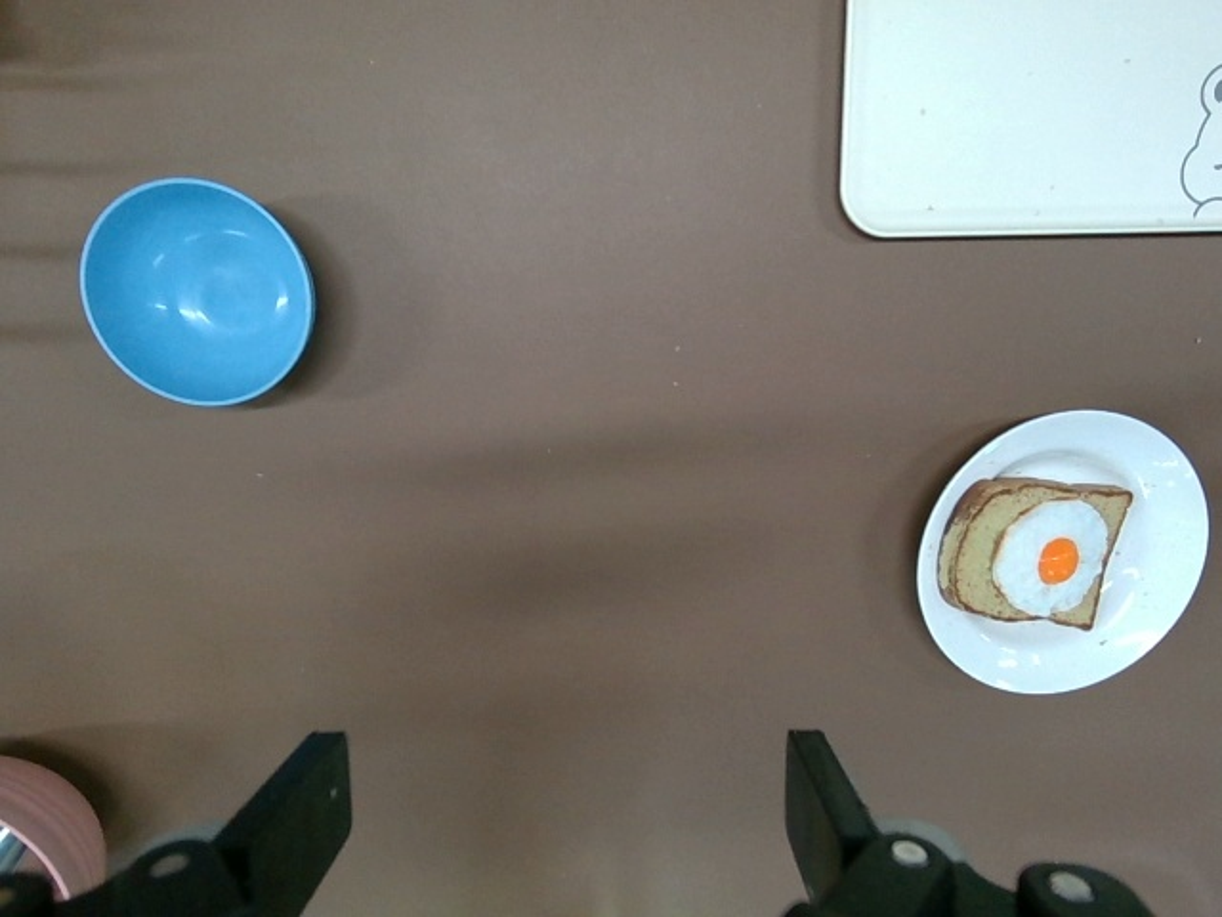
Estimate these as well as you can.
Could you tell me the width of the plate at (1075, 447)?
About 224mm, judging by the image.

